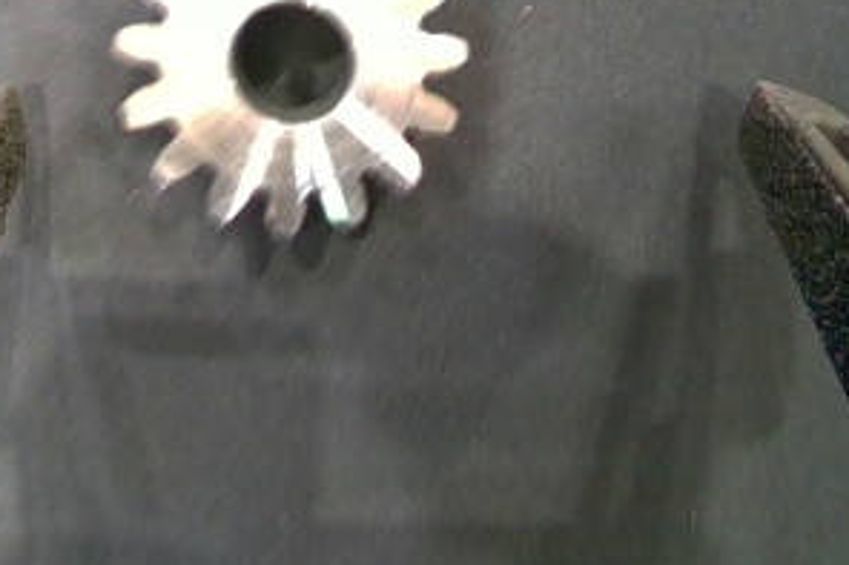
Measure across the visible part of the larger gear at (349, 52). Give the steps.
Real size ≈ 3.6 cm
Endpoints: (159, 75), (458, 39)
Size in pixels = sqrt((458 - 159)^2 + (75 - 39)^2) = 301 px
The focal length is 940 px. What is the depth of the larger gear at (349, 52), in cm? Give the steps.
Distance = focal length * real size / size in pixels = 940 * 3.6 / 301 = 11.2 cm
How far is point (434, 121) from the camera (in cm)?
11.3
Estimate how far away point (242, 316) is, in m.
0.143
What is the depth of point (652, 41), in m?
0.136
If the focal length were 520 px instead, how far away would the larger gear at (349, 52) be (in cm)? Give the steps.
Distance = focal length * real size / size in pixels = 520 * 3.6 / 301 = 6.2 cm
